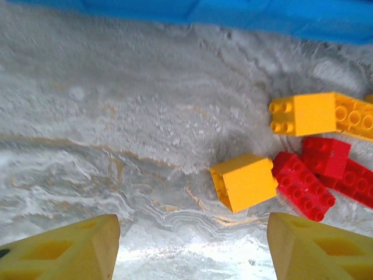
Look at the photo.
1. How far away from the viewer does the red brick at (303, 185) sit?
19.6 cm
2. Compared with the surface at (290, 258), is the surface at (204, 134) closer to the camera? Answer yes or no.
no
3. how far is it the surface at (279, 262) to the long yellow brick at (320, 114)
13.9 cm
